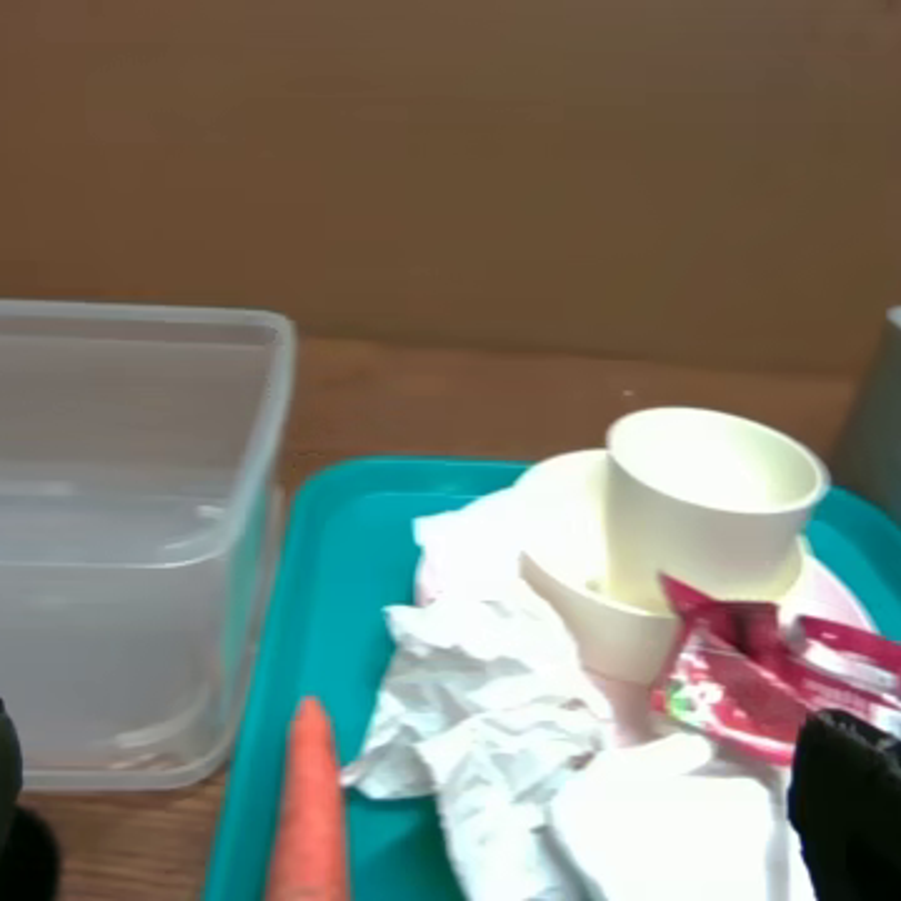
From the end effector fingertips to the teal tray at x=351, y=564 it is 11.4 in.
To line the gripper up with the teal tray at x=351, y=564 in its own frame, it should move 1.0 in left and 5.6 in down.
